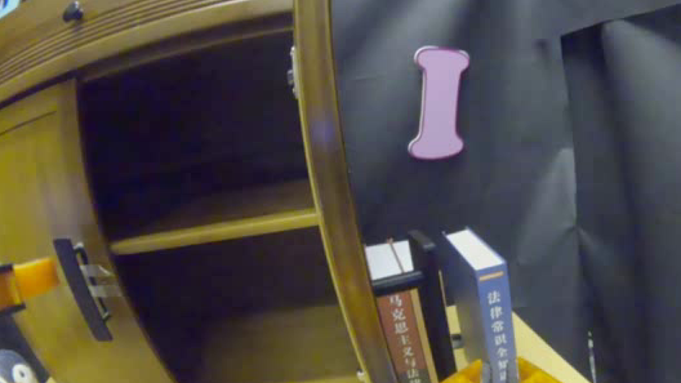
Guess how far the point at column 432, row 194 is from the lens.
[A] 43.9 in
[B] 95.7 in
A

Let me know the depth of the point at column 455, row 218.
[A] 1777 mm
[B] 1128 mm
B

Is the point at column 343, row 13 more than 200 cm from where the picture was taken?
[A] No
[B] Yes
A

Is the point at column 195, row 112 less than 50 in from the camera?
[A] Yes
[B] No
A

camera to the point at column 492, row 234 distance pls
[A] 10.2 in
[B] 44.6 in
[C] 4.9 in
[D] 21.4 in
B

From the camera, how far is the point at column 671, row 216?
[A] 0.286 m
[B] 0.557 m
B

